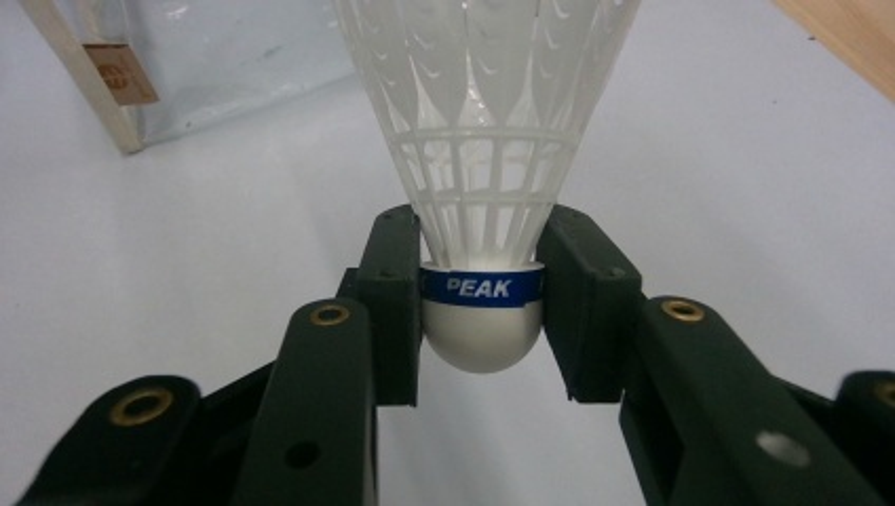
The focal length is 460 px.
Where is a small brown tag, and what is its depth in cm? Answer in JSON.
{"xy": [112, 57], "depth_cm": 19.6}
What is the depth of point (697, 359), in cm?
6.4
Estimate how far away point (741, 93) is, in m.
0.24
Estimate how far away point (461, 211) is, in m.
0.09
